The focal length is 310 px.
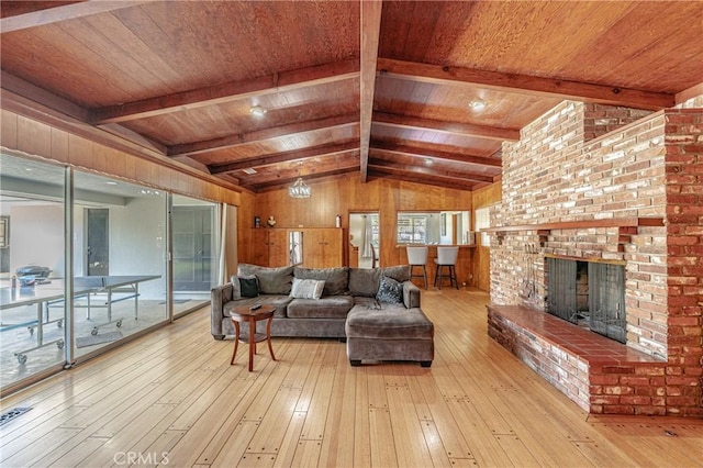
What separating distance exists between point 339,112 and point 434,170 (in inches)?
138

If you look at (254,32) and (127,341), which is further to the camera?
(127,341)

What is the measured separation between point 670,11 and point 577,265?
220 centimetres

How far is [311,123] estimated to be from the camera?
4.23 m

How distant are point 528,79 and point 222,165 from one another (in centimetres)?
493

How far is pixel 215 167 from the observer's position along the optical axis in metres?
5.72

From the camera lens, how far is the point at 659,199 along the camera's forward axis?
7.43 feet

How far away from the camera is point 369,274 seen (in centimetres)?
450

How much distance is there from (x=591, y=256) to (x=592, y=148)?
99 centimetres

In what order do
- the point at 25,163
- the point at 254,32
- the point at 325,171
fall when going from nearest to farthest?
the point at 254,32 < the point at 25,163 < the point at 325,171

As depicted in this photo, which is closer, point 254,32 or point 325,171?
point 254,32

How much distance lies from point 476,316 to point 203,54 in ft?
15.9

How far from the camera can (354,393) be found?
258 cm

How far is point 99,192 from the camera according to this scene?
170 inches

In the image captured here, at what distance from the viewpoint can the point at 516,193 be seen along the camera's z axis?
4.25m

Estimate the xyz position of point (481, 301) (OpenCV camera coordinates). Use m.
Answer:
(2.53, 1.31, 6.07)

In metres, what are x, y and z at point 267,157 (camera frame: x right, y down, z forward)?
(-1.55, -1.40, 5.75)

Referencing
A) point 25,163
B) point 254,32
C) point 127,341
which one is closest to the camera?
point 254,32

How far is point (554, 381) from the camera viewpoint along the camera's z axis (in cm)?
267

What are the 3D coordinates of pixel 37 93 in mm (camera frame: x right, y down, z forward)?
(-2602, -1162, 2594)

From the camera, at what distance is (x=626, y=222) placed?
2.30 meters

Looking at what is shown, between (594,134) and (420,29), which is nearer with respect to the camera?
(420,29)

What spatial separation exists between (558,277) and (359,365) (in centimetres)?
240
